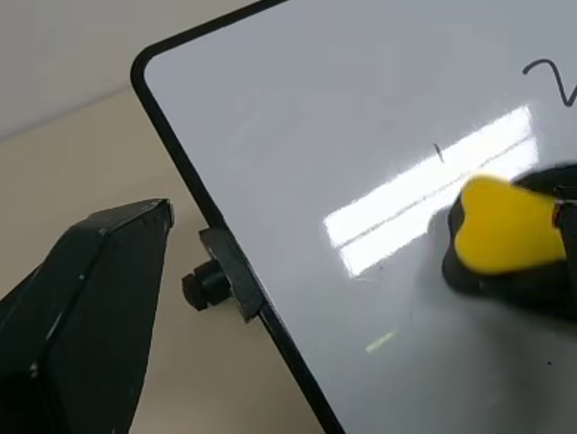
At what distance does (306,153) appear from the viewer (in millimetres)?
203

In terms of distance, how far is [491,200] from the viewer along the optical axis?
0.602 feet

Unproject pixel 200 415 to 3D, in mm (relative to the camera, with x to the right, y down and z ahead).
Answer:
(-36, 82, 248)

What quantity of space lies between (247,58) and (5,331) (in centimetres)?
16.4

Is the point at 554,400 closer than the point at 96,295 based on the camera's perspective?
No

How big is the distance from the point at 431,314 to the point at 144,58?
0.441 feet

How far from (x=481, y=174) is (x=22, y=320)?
0.567 ft

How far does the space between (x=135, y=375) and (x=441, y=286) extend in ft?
0.421

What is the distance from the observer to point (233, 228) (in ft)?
0.634

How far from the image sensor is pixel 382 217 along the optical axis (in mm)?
198

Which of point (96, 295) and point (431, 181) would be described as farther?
point (431, 181)

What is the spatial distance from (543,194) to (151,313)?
142mm

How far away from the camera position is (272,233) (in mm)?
194

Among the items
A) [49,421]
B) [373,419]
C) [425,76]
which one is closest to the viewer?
[49,421]

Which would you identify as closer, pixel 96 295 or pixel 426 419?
pixel 96 295

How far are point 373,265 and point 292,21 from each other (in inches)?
3.88

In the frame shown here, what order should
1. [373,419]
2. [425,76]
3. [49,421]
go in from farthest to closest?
[425,76] → [373,419] → [49,421]

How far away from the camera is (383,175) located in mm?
203

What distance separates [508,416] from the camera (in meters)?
0.182

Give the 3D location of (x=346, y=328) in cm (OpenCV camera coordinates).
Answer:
(1.8, 3.5, 18.6)

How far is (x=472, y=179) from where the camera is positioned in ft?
0.619

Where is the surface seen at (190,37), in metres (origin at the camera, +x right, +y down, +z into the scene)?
(-0.037, -0.066, 0.213)

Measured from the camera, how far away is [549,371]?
0.187 meters
